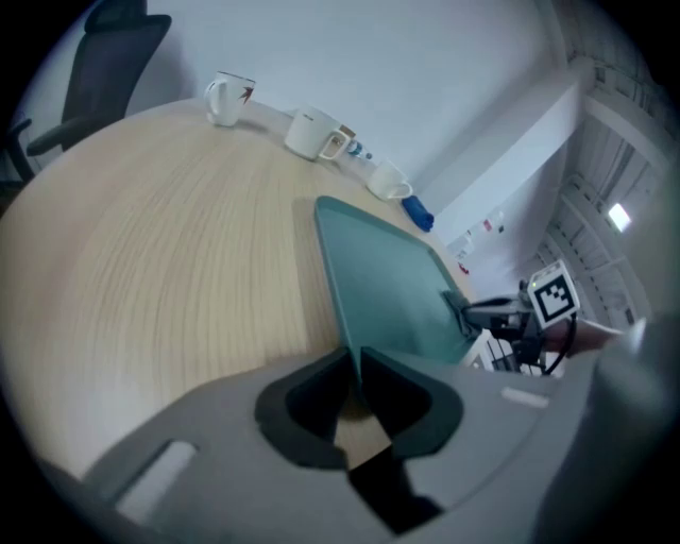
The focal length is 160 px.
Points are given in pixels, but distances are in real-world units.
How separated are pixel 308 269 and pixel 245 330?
71mm

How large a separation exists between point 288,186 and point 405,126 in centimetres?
94.1

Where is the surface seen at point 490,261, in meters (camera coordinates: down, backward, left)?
(-0.200, -2.674, -3.097)

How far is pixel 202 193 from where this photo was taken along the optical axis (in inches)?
4.20

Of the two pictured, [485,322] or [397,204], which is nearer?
[485,322]

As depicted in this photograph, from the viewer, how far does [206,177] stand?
0.385ft

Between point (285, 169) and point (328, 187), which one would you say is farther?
point (328, 187)

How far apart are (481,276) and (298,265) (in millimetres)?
4027

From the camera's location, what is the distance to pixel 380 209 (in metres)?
0.355

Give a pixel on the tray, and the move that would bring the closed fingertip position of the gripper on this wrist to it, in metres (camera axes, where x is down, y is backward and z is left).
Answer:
(384, 287), offset (-0.035, -0.071, -0.039)

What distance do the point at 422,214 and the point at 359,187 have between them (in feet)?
0.814

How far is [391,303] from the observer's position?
0.172 m

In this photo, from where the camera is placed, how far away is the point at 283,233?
141 mm

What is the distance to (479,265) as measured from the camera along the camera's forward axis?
2.848 metres

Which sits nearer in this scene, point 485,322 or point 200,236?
point 200,236

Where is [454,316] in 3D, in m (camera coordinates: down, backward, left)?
(0.082, -0.253, -0.202)

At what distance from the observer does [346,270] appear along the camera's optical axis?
162 mm

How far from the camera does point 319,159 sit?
0.325 meters
